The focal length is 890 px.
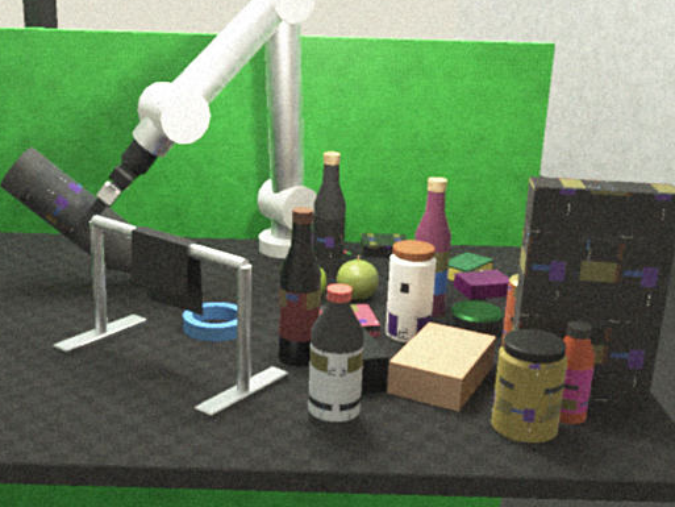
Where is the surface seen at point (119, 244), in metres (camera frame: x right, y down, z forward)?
(-0.377, -0.016, 1.517)

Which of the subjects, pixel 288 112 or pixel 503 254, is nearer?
pixel 288 112

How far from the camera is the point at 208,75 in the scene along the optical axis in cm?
149.1

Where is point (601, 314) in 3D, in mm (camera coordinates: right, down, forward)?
(350, 80, 1191)

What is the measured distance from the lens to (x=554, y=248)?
116.8 centimetres

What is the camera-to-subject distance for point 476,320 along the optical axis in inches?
55.82

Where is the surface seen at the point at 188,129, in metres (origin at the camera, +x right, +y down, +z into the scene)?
(-0.245, -0.204, 1.454)

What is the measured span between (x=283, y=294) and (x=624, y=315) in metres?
0.466

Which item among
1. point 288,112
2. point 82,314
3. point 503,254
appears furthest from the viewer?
point 503,254

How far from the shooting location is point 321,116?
188.1 centimetres

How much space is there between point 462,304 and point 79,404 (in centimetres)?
64.1

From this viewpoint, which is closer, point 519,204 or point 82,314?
point 82,314

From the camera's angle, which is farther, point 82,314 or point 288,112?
point 288,112

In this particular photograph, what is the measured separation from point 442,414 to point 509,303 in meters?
0.219

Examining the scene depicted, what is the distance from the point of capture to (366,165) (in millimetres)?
1918

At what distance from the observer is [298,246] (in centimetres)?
126.1

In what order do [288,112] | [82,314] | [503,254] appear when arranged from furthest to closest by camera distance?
[503,254], [288,112], [82,314]

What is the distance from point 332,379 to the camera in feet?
3.631

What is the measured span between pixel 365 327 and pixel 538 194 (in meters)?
0.387

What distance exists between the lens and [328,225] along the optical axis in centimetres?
163.4

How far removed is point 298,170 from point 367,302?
0.325m

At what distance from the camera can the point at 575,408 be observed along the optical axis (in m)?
1.173

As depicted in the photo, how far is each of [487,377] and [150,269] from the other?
20.08 inches
